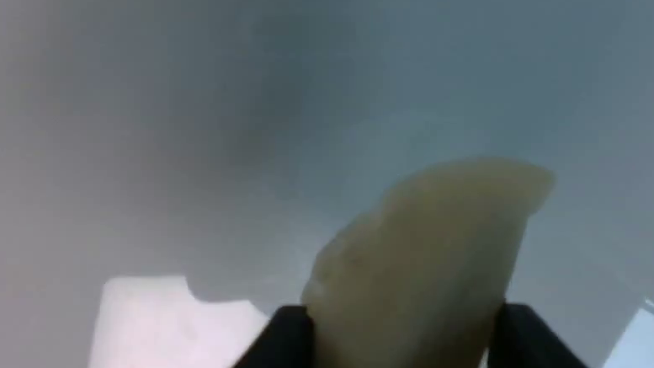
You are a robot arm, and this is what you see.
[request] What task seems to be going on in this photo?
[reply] Gripping a pale, rounded object
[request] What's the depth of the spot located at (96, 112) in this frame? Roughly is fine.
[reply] roughly 142mm
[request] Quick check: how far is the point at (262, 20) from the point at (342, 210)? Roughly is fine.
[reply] roughly 39mm
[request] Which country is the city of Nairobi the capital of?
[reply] Nairobi is the capital of Kenya.
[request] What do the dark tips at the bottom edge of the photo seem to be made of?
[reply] Black rubber or plastic
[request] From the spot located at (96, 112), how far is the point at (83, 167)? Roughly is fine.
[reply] roughly 10mm
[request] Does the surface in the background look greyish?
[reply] Yes, the background surface looks greyish.
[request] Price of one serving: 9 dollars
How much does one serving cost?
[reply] One serving costs 9 dollars.
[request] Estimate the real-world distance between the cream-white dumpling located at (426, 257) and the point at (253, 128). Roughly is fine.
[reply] roughly 45mm
